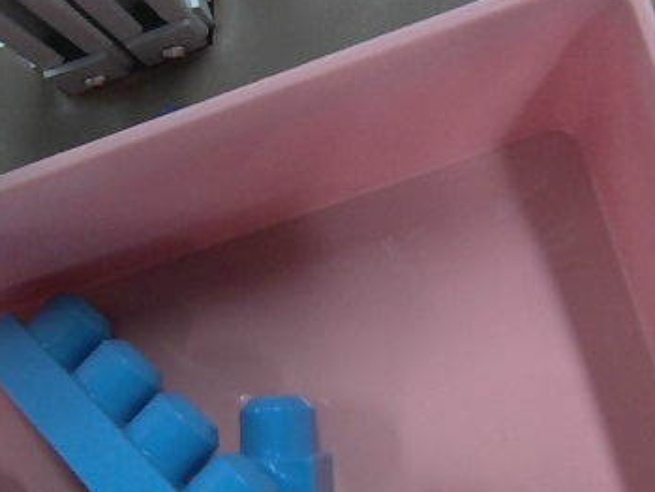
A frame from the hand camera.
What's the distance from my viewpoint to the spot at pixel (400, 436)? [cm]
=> Depth: 31.0 cm.
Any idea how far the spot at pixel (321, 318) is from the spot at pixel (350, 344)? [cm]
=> 1.5 cm
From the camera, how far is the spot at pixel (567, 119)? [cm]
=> That's 30.4 cm.
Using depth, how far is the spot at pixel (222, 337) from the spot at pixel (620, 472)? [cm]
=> roughly 15.2 cm
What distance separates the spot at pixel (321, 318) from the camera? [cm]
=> That's 32.3 cm.
